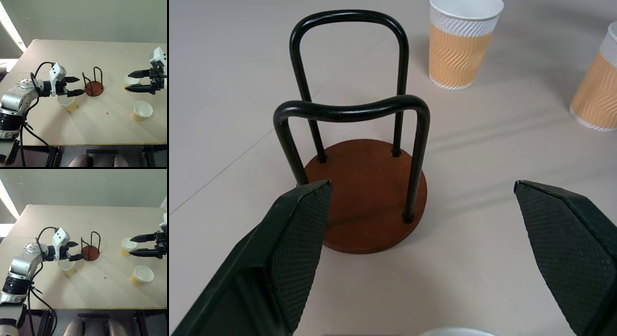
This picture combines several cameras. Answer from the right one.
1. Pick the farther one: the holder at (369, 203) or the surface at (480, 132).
That would be the surface at (480, 132).
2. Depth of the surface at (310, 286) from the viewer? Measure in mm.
Depth: 80 mm.
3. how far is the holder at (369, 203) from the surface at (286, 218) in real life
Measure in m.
Around 0.146 m, point to point.
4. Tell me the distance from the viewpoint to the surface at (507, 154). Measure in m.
The surface at (507, 154) sits about 0.259 m away.
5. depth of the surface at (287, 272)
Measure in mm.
The camera is 66 mm from the surface at (287, 272).
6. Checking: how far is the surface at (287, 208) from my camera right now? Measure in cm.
Depth: 7.4 cm.
